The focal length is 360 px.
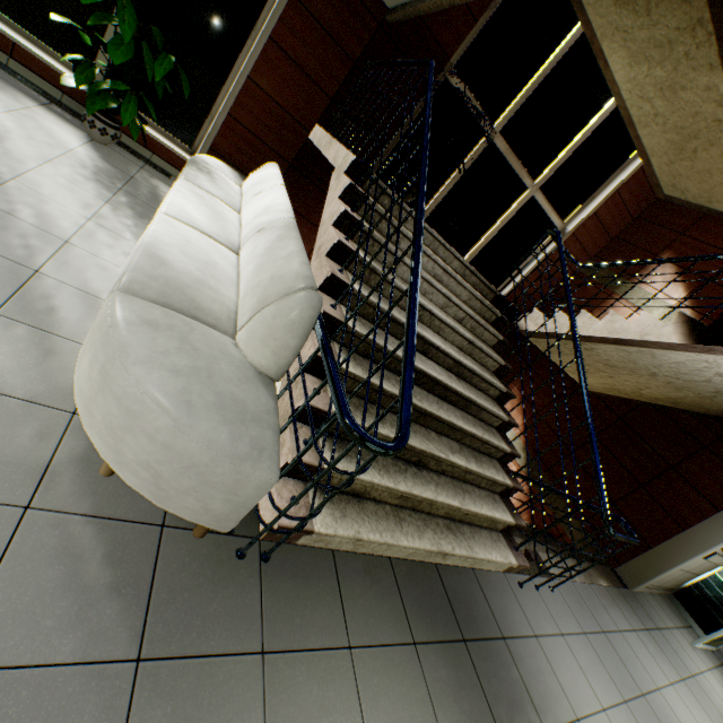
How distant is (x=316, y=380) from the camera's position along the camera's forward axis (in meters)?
2.47

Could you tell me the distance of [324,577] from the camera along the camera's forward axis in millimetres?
2031

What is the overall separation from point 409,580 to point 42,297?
290cm

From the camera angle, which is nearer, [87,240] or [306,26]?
[87,240]

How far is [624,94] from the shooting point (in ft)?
18.2

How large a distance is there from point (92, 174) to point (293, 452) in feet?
11.8

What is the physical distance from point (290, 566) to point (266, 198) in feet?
10.1

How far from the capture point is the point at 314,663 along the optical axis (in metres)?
1.67

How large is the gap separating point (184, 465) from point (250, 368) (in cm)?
60

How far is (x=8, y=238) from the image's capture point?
7.46 ft

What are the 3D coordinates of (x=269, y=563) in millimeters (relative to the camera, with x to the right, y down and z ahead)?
(-478, 1046, 1876)

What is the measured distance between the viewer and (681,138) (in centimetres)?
539

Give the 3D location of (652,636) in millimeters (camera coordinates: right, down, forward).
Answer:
(3659, 3460, 4547)

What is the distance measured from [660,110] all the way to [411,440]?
633 centimetres

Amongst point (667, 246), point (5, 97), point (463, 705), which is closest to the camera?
point (463, 705)

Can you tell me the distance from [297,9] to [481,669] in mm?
6665

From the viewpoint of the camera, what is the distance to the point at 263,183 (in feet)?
12.6

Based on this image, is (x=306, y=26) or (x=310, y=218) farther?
(x=310, y=218)

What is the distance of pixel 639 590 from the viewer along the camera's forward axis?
548cm

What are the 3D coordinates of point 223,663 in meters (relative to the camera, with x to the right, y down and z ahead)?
(-0.55, 1.21, 1.44)

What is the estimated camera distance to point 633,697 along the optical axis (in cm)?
325

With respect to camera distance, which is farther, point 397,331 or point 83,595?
point 397,331

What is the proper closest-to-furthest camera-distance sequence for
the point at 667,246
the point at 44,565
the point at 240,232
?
1. the point at 44,565
2. the point at 240,232
3. the point at 667,246
